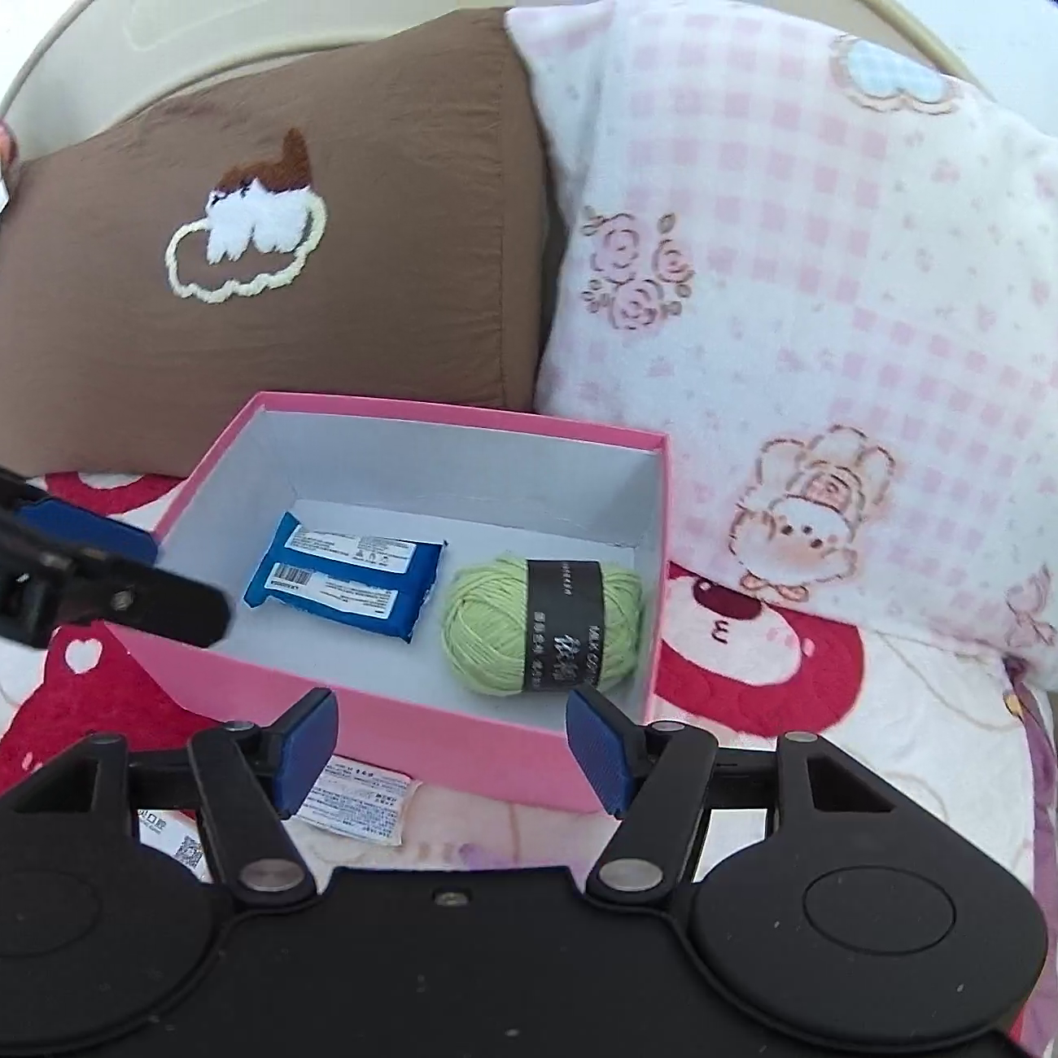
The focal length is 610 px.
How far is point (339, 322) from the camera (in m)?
0.38
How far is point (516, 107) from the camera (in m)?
0.30
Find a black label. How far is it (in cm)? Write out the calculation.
Position in the image: (542, 623)
Edge pixels: (562, 692), (567, 560)
Span in the image = sqrt((567 - 562)^2 + (692 - 560)^2) = 132 px
Real span: about 7.4 cm
Depth = focal length * real span / span in the image = 610 * 7.4 / 132 = 34.2 cm
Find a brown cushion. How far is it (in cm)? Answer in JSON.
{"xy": [261, 269], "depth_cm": 37.0}
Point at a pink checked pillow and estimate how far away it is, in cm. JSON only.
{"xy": [823, 245], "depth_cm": 25.2}
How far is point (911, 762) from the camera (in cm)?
29.7
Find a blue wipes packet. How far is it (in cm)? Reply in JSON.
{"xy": [347, 574], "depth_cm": 41.2}
